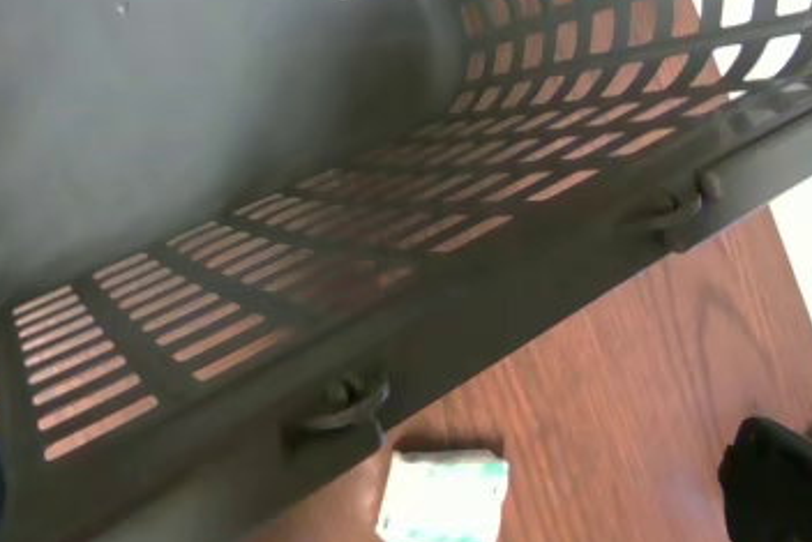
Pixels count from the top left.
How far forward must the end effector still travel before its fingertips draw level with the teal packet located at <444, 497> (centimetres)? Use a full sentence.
For the fingertips to be even with the teal packet located at <444, 497>, the arm must advance 24.8 centimetres.

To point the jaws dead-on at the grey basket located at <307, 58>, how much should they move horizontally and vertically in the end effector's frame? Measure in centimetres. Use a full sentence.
The in-plane displacement from the gripper axis to the grey basket located at <307, 58> amounts to 2.6 centimetres left and 4.4 centimetres down.

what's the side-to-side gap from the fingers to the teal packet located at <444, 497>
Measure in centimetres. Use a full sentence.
The arm's lateral step to align the jaws with the teal packet located at <444, 497> is 5.3 centimetres right.

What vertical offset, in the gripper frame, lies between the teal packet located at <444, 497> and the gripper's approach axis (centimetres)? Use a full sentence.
Viewed through the wrist-mounted camera, the teal packet located at <444, 497> is displaced vertically from the gripper's boresight by 28.0 centimetres down.

